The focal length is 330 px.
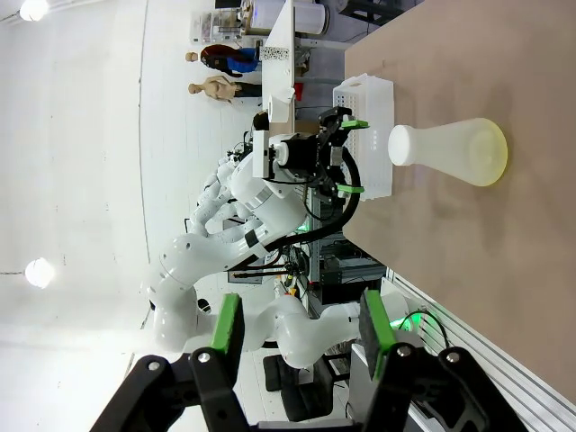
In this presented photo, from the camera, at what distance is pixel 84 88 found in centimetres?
355.3

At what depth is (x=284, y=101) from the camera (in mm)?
1631

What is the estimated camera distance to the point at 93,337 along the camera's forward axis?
3323mm

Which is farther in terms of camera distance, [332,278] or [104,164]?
[104,164]

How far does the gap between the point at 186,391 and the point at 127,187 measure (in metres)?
4.487

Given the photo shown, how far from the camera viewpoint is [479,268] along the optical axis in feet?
1.511

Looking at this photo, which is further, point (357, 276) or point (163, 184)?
point (163, 184)

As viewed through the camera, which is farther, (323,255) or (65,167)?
(65,167)

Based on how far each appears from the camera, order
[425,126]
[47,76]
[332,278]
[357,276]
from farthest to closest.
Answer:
1. [47,76]
2. [357,276]
3. [332,278]
4. [425,126]

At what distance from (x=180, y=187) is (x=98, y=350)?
234.4 cm

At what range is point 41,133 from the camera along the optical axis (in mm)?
3510

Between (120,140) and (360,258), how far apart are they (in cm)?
345.2

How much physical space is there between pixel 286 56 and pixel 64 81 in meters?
3.765

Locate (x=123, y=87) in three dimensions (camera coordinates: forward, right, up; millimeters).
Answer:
(3710, -2208, 1781)

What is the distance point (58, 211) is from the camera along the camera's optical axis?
3.800 metres

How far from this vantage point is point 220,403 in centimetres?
8.9

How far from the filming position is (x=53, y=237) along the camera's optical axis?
3841 mm

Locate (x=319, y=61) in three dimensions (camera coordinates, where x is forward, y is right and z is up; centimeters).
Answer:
(351.7, 34.4, 187.7)

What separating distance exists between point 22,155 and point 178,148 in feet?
7.981

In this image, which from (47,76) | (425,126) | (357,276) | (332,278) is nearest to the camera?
(425,126)

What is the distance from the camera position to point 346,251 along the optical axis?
7.537 ft

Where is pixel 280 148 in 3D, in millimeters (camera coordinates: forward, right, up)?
(536, -16, 123)

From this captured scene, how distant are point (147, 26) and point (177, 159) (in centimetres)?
195.4
